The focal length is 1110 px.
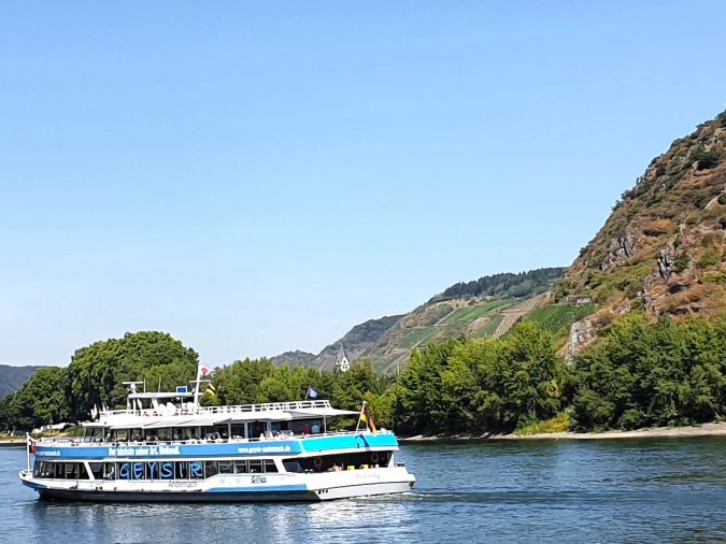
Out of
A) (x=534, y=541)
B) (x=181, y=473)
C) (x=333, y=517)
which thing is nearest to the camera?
(x=534, y=541)

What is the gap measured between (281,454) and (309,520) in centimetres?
854

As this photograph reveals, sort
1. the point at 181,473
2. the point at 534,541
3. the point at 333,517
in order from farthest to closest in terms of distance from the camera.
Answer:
the point at 181,473 > the point at 333,517 > the point at 534,541

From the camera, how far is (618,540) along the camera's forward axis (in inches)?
2132

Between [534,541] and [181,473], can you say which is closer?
[534,541]

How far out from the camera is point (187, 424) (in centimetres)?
7853

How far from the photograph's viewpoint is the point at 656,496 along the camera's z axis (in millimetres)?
67926

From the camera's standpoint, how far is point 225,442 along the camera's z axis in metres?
76.1

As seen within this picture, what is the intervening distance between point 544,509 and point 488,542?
35.2ft

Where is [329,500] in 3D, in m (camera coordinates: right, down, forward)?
(-2.16, 14.81, 71.64)

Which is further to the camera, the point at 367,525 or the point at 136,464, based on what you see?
the point at 136,464

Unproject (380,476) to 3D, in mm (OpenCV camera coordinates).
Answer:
(1132, 13478, 72618)

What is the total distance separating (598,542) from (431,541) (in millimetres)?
8501

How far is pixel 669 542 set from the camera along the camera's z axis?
2086 inches

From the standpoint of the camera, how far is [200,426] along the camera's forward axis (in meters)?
78.7

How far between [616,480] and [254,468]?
25.8 m

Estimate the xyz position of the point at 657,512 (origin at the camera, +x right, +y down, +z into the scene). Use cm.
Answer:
(1658, 1354, 6178)

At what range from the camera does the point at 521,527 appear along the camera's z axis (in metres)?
59.5

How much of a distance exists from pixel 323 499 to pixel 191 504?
10369 millimetres

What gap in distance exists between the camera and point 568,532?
57.0m

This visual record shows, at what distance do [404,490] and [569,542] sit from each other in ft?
69.5

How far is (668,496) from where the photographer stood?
67.6m

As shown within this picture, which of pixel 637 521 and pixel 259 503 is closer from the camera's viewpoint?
pixel 637 521
